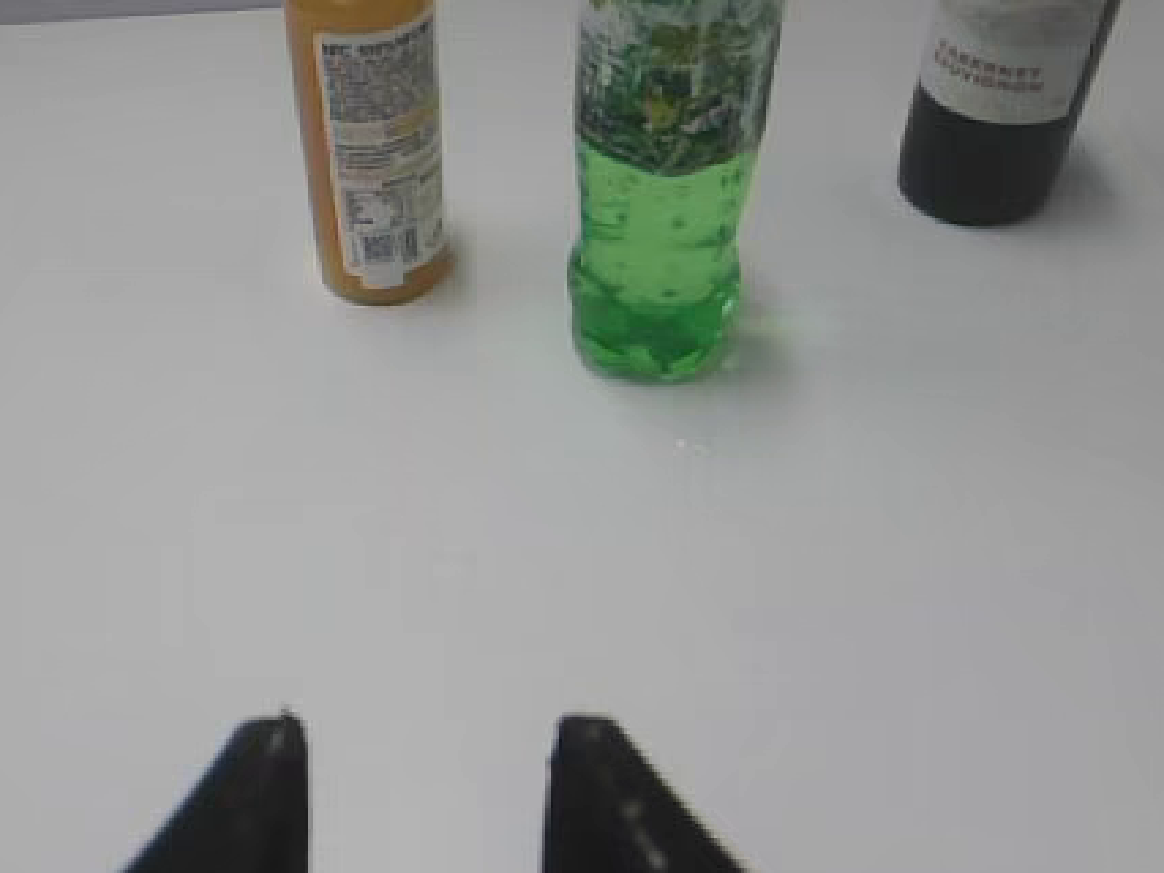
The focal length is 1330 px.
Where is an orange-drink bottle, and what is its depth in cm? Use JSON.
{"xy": [369, 107], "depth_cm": 44.8}
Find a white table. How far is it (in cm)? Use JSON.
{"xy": [12, 533], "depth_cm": 44.7}
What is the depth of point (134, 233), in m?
0.555
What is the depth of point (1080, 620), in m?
0.394
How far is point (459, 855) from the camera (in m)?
0.361
